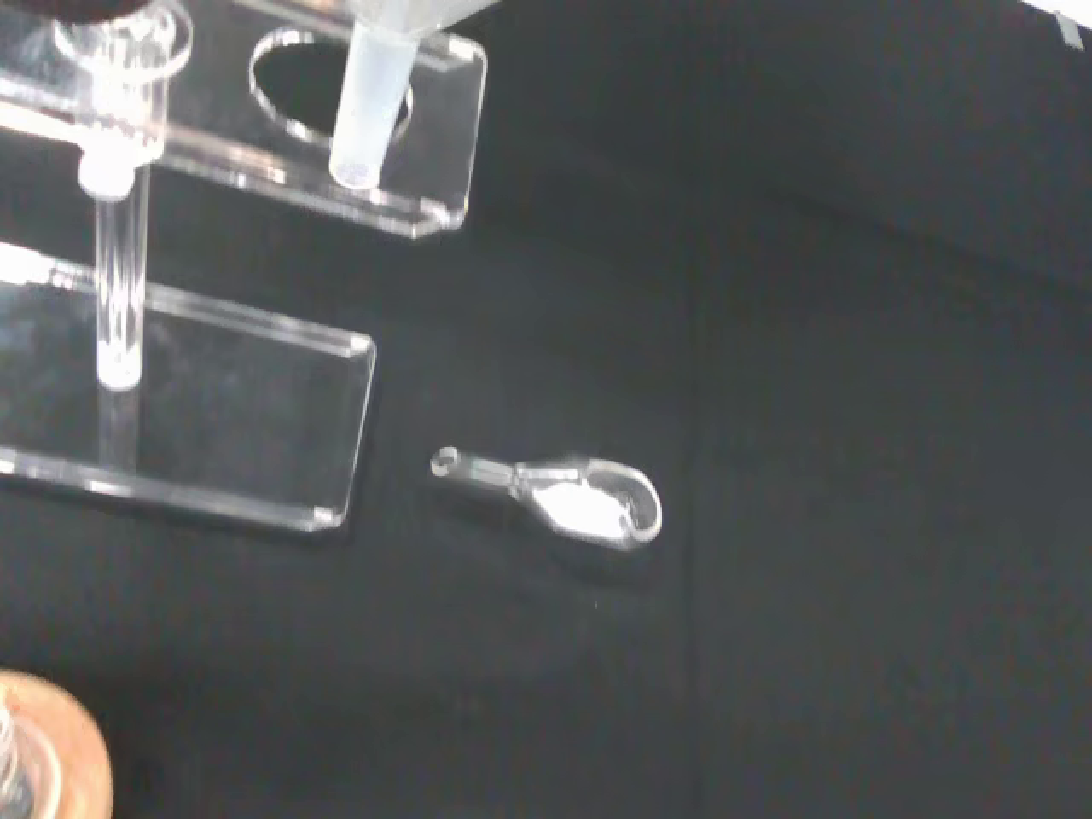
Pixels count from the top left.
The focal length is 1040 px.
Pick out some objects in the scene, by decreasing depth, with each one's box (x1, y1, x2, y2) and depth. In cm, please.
- clear glass spoon: [430, 447, 662, 551]; 47.0 cm
- round wooden object: [0, 671, 113, 819]; 33.0 cm

